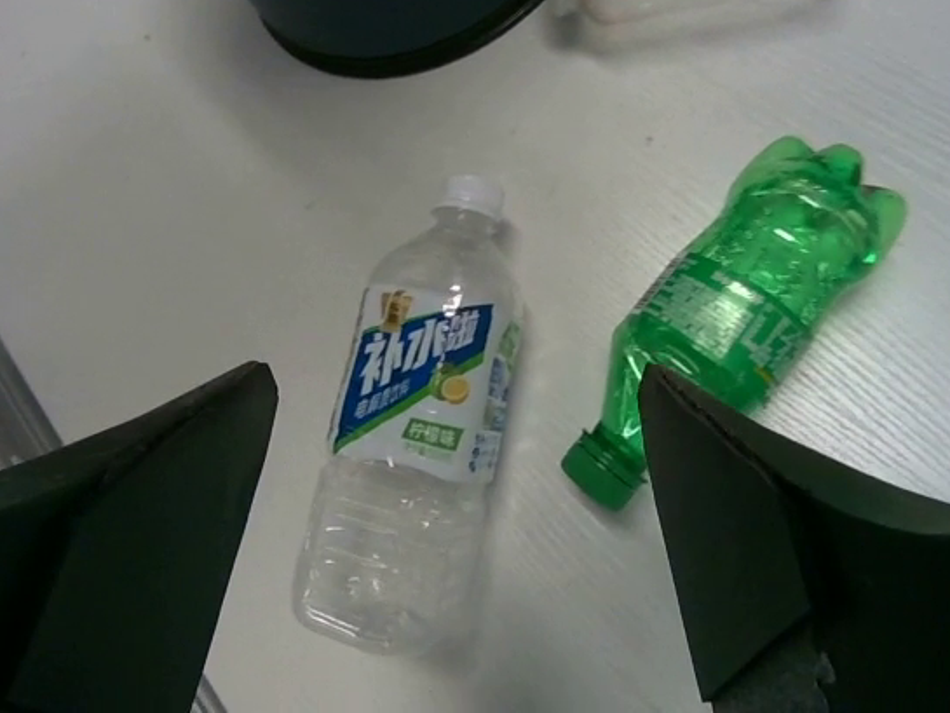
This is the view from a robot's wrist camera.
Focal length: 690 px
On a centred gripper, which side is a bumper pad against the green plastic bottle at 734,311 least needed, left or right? Left.
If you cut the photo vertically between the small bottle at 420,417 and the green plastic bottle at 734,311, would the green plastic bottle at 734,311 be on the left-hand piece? No.
